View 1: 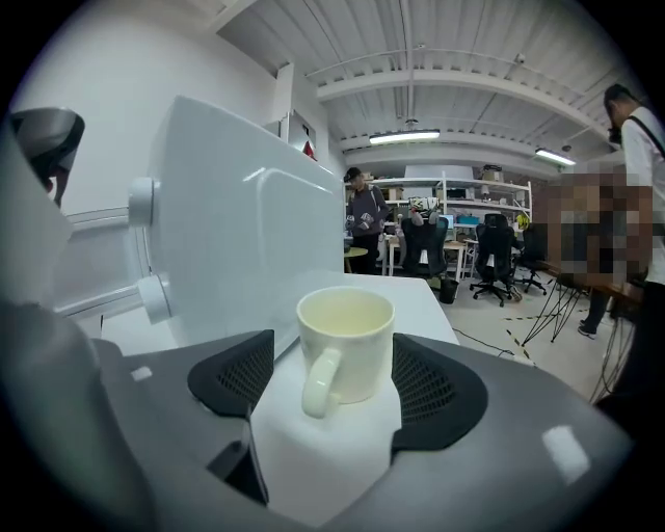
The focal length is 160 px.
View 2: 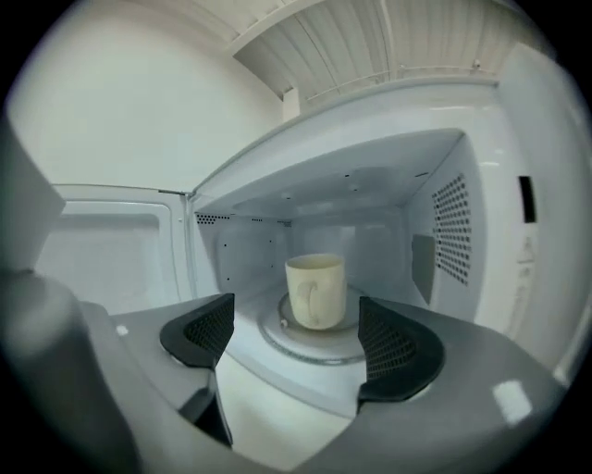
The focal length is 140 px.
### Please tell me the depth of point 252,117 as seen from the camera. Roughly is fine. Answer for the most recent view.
about 0.9 metres

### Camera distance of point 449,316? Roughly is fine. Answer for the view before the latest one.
about 1.4 metres

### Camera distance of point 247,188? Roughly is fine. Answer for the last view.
about 0.1 metres

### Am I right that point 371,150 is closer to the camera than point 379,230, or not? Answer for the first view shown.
no

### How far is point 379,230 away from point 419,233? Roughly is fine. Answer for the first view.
about 0.4 metres

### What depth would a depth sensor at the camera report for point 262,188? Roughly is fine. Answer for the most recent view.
about 0.1 metres

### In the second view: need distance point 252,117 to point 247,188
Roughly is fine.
about 1.3 metres

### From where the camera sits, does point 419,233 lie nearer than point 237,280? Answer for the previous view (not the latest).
no

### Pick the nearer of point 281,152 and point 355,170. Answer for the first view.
point 281,152

